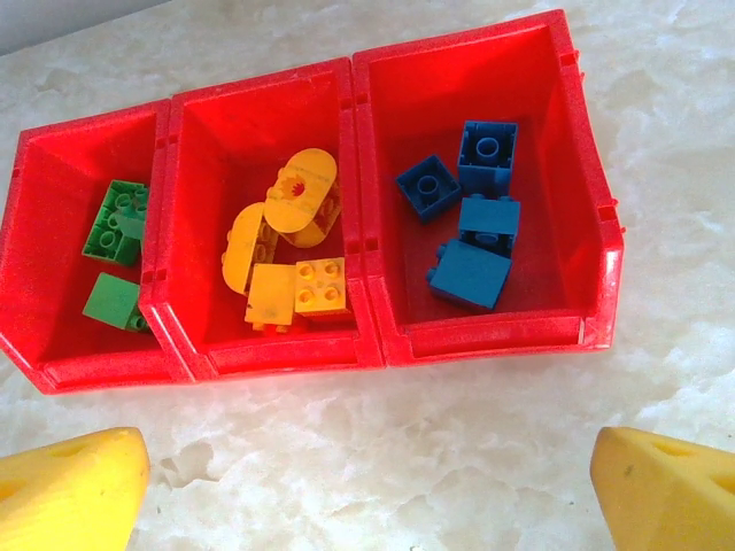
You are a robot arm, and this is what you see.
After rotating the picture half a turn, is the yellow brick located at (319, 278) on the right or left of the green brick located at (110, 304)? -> left
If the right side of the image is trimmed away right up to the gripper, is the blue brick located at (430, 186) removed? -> yes
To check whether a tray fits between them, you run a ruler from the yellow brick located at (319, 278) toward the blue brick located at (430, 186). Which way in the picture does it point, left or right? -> right
